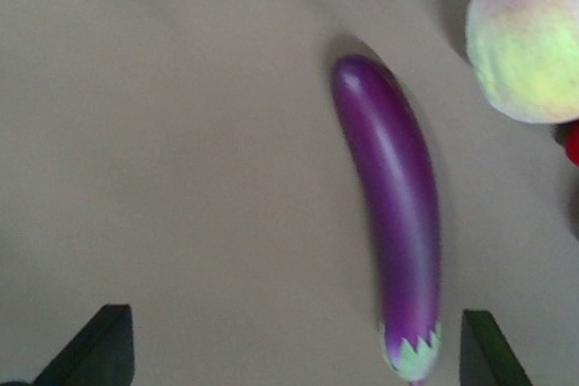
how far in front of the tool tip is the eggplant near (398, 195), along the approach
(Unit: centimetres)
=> 13.8
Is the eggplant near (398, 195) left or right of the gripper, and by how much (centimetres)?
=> right by 4.5
